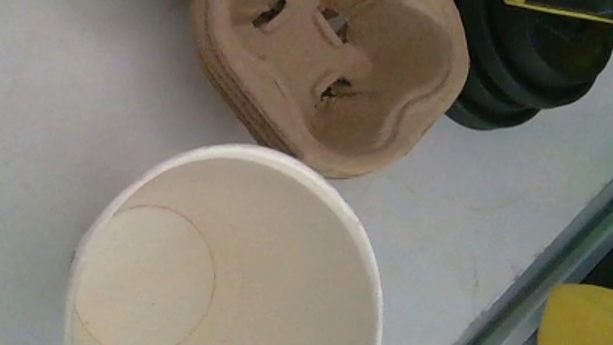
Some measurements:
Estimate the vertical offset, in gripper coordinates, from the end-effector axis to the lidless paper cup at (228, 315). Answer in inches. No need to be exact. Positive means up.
-4
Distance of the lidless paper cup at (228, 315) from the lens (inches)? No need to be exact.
9
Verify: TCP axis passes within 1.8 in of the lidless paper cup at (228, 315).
no
